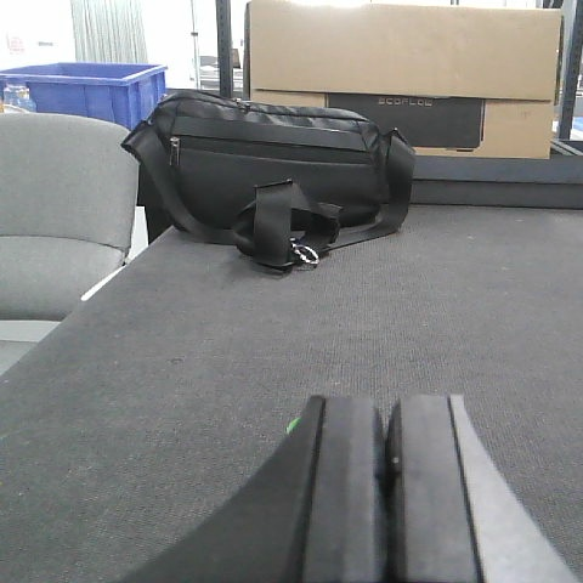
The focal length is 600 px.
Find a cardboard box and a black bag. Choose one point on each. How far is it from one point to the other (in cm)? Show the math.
Cardboard box: at (401, 55), depth ≈ 86.1 cm
Black bag: at (273, 164), depth ≈ 73.8 cm
Gap across the image ≈ 24.0 cm
Depth gap = 86.1 - 73.8 = 12.3 cm
Distance = sqrt(gap across the image^2 + depth gap^2) = sqrt(24.0^2 + 12.3^2) = 27.0 cm
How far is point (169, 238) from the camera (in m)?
0.74
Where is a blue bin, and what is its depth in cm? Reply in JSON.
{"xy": [85, 89], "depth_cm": 130.4}
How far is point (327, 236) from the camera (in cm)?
68.5
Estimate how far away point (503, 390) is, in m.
0.43
